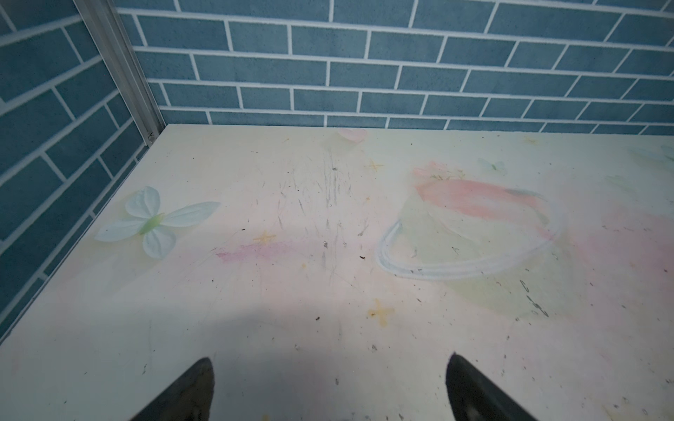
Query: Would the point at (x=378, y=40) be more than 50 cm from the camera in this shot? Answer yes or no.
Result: No.
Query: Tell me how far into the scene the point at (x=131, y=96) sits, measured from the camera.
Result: Roughly 38.2 cm.
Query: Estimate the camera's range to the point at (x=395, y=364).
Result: The camera is 18.2 cm from the point at (x=395, y=364).
